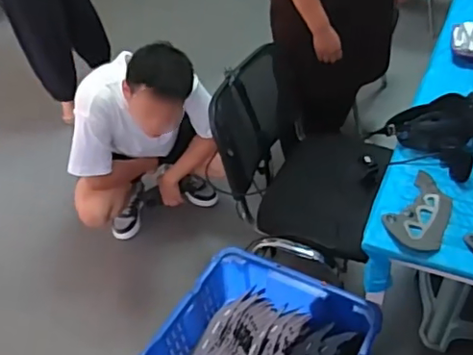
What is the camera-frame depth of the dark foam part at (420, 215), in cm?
119.7
